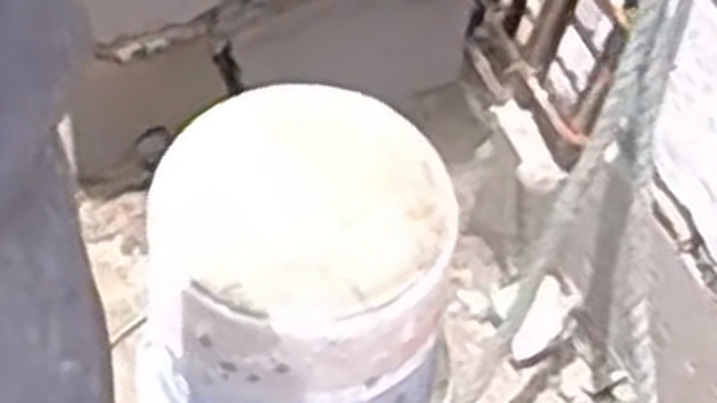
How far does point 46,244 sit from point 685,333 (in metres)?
0.948

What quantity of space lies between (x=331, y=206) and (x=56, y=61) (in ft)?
2.246

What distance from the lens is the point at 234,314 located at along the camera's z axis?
1.087 meters

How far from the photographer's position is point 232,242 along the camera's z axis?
1116 mm

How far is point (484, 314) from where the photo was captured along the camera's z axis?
4.966 feet

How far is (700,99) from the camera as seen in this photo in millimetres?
1247

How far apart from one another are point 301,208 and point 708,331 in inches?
17.34

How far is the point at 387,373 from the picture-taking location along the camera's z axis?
3.895 ft

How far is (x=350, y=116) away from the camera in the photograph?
3.962 feet

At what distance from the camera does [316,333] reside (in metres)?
1.077

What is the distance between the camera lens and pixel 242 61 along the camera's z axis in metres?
1.460

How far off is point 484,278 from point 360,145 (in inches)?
15.66

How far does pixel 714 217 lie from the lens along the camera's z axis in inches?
50.21

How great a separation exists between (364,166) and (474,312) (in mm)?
394

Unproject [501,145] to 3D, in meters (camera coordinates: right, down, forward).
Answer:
(0.155, -0.061, 1.505)

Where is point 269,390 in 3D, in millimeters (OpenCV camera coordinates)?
(-77, 164, 1156)

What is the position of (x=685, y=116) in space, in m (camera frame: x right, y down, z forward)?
(0.296, -0.076, 1.266)

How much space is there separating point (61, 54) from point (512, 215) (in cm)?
107.5
